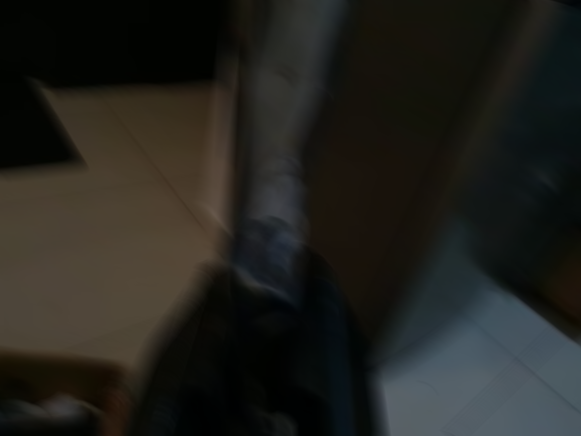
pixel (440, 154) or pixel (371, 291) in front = Pixel (440, 154).
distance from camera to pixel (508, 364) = 1041 millimeters.
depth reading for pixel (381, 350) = 838 millimeters.
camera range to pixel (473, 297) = 1030 millimeters.
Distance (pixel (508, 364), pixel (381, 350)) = 426 millimeters.
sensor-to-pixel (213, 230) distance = 1168 millimeters.
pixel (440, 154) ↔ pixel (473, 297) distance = 528 millimeters.
